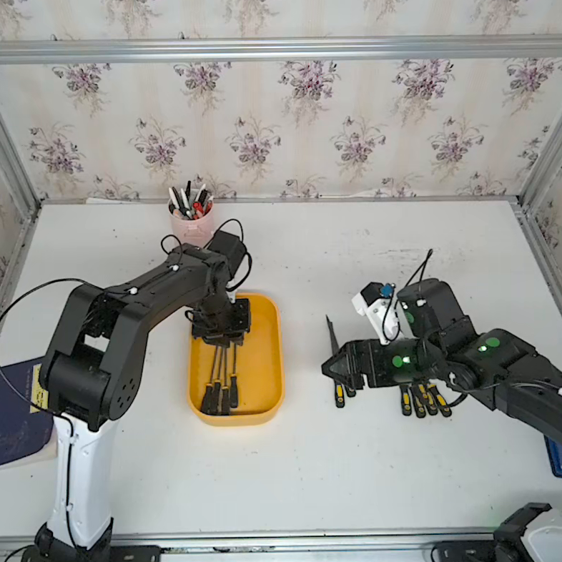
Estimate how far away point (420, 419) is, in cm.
89.6
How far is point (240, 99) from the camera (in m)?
1.082
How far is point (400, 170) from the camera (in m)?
1.218
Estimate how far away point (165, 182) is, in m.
1.228
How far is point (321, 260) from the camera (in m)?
1.127
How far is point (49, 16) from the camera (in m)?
0.935
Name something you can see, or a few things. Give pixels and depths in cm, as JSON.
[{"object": "pens in cup", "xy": [184, 203], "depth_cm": 109.1}, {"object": "dark blue notebook", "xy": [9, 432], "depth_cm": 87.0}]
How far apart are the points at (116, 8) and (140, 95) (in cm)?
17.3
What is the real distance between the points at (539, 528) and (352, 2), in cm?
85.4
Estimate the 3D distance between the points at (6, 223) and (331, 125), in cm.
75.3
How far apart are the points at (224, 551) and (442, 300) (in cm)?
49.9
